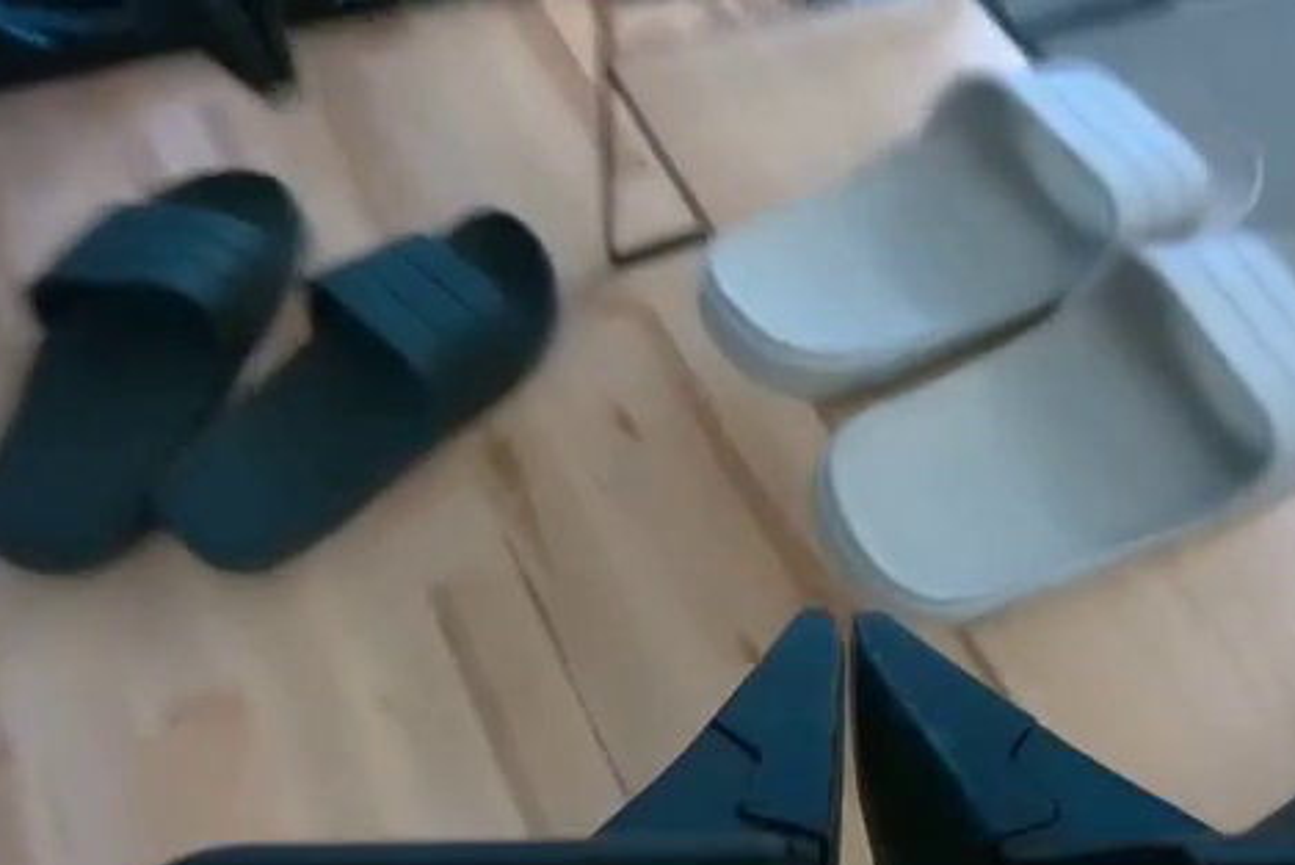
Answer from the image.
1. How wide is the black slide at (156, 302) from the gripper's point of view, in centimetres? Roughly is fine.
approx. 10 centimetres
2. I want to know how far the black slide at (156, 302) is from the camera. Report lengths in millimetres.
approx. 450 millimetres
